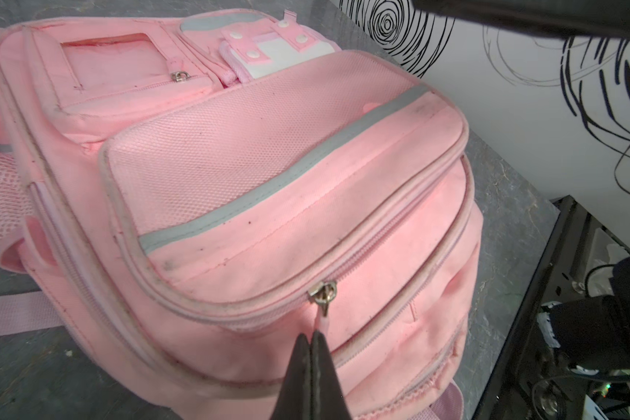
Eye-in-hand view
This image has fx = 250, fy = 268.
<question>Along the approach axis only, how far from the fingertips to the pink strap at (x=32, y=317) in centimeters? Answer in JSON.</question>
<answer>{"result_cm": 6.2}</answer>
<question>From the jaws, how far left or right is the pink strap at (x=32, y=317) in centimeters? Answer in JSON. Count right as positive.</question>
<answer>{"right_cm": -19.4}</answer>
